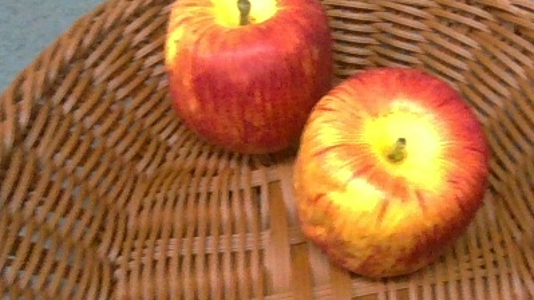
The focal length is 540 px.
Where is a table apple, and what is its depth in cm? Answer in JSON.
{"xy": [248, 35], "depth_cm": 19.5}
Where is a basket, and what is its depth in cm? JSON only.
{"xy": [90, 212], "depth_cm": 21.7}
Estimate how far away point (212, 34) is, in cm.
19.7
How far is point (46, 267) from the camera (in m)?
0.19
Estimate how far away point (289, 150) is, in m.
0.25
